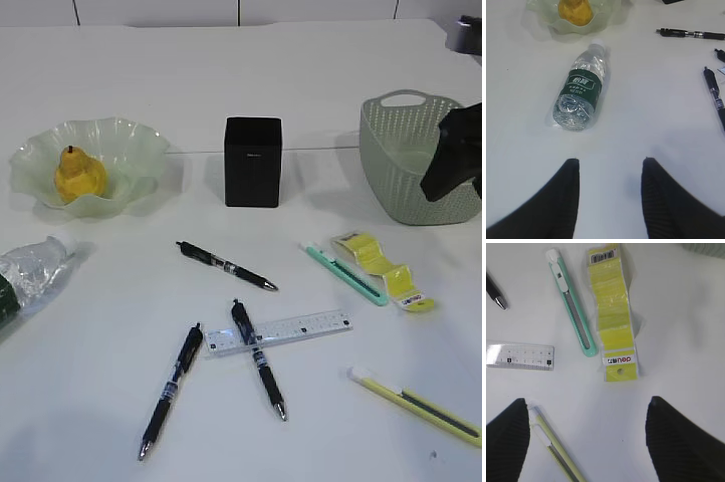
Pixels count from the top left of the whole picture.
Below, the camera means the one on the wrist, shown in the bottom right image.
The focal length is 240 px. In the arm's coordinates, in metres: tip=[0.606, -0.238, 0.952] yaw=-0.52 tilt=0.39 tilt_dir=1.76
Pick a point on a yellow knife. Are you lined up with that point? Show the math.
Yellow knife: pixel (555, 447)
Spot straight below the gripper: (619, 358)
Error right in the picture ≈ -0.071 m
Error up in the picture ≈ -0.107 m
Picture right, in the arm's axes = (cos(yaw), sin(yaw)) = (cos(-0.52), sin(-0.52)) = (0.868, -0.497)
Picture up, in the arm's axes = (-sin(yaw), cos(yaw)) = (0.497, 0.868)
Move = error right · picture right + error up · picture up = -0.071 · (0.868, -0.497) + (-0.107) · (0.497, 0.868) = (-0.115, -0.058) m
New position = tip + move = (0.606, -0.238) + (-0.115, -0.058) = (0.491, -0.296) m
Distance to move = √((-0.115)² + (-0.058)²) = 0.129 m
Lined up (within 0.02 m)? 0.129 ≥ 0.02, so no
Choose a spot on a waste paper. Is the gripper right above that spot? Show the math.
Waste paper: pixel (613, 312)
Spot straight below the gripper: (619, 358)
Error right in the picture ≈ -0.008 m
Error up in the picture ≈ 0.050 m
Picture right, in the arm's axes = (cos(yaw), sin(yaw)) = (cos(-0.52), sin(-0.52)) = (0.868, -0.497)
Picture up, in the arm's axes = (-sin(yaw), cos(yaw)) = (0.497, 0.868)
Move = error right · picture right + error up · picture up = -0.008 · (0.868, -0.497) + 0.050 · (0.497, 0.868) = (0.018, 0.047) m
New position = tip + move = (0.606, -0.238) + (0.018, 0.047) = (0.624, -0.191) m
Distance to move = √(0.018² + 0.047²) = 0.050 m
Lined up (within 0.02 m)? 0.050 ≥ 0.02, so no
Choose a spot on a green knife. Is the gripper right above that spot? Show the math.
Green knife: pixel (572, 307)
Spot straight below the gripper: (619, 358)
Error right in the picture ≈ -0.054 m
Error up in the picture ≈ 0.056 m
Picture right, in the arm's axes = (cos(yaw), sin(yaw)) = (cos(-0.52), sin(-0.52)) = (0.868, -0.497)
Picture up, in the arm's axes = (-sin(yaw), cos(yaw)) = (0.497, 0.868)
Move = error right · picture right + error up · picture up = -0.054 · (0.868, -0.497) + 0.056 · (0.497, 0.868) = (-0.019, 0.075) m
New position = tip + move = (0.606, -0.238) + (-0.019, 0.075) = (0.587, -0.163) m
Distance to move = √((-0.019)² + 0.075²) = 0.077 m
Lined up (within 0.02 m)? 0.077 ≥ 0.02, so no
